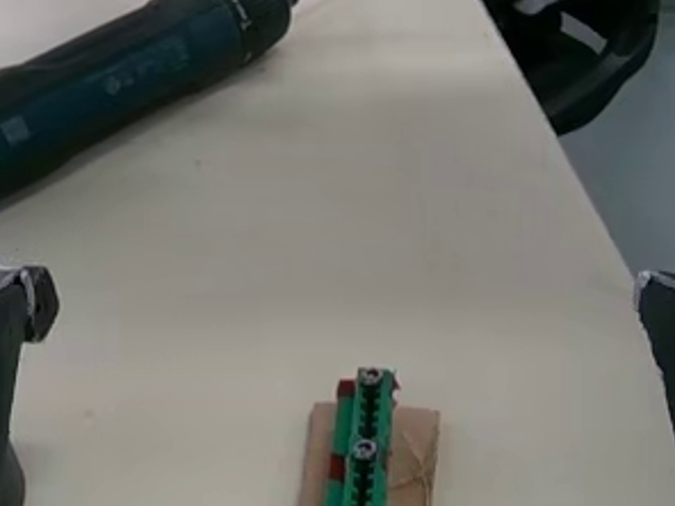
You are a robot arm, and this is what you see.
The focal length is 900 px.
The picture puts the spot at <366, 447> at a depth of 19.4 cm.
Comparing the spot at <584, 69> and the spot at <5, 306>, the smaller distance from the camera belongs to the spot at <5, 306>.
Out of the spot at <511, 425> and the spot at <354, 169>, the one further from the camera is the spot at <354, 169>.
